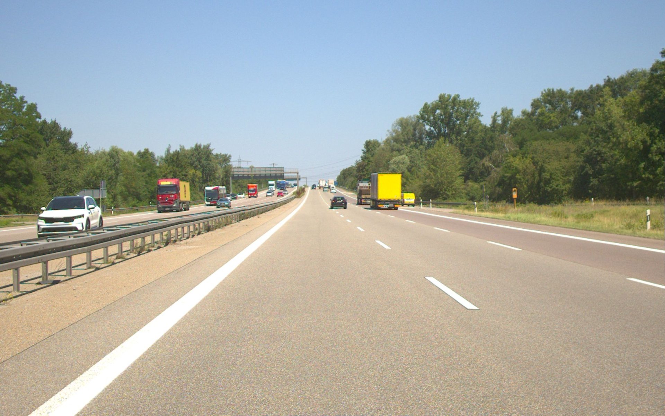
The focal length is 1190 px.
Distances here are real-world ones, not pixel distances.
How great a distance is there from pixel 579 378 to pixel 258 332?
4218 mm

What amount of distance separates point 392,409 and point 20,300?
31.6 feet

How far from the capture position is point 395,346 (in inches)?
466

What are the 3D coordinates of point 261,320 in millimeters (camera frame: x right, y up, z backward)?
(-831, -1400, -14398)

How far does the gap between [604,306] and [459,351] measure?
18.3 feet

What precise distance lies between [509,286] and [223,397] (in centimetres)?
1167

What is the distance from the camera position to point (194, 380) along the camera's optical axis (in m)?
9.64

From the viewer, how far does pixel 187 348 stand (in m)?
11.6

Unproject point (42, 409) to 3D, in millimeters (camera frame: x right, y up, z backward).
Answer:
(-2039, -1444, -8392)

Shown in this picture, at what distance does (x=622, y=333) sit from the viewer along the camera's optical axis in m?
13.3

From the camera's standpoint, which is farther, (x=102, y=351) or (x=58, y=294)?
(x=58, y=294)

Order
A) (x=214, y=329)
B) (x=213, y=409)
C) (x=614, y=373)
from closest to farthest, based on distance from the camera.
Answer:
1. (x=213, y=409)
2. (x=614, y=373)
3. (x=214, y=329)

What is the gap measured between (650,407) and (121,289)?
457 inches

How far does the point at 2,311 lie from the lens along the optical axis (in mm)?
15372

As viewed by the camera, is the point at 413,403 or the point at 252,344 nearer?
the point at 413,403

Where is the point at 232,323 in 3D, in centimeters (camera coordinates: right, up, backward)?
(-114, -139, -1385)

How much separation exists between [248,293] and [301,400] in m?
9.58

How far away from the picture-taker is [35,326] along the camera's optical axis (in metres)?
13.6

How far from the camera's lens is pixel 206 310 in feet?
50.6

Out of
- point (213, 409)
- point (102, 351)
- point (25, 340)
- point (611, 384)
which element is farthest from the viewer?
point (25, 340)

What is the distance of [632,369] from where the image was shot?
1047 cm

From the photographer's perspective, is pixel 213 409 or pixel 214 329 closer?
pixel 213 409

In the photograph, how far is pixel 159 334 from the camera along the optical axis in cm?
1271
